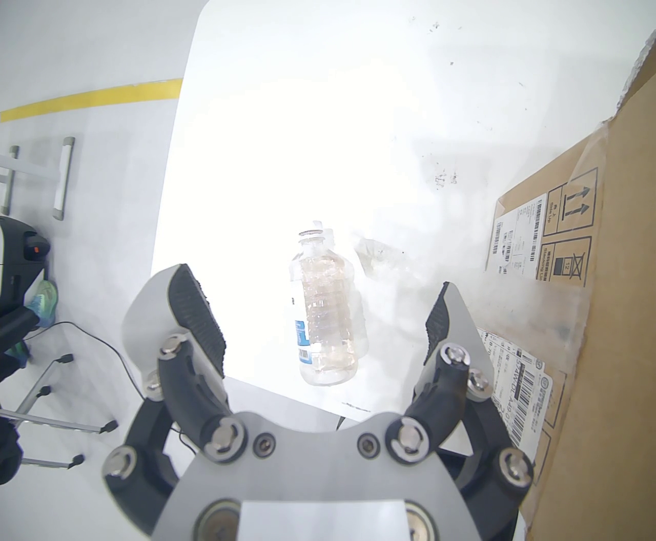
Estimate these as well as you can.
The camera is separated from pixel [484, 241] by 27cm.
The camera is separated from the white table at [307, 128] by 32cm.
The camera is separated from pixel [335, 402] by 32cm.
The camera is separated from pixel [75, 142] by 127cm.
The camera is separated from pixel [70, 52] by 131cm.
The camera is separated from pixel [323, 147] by 32cm.
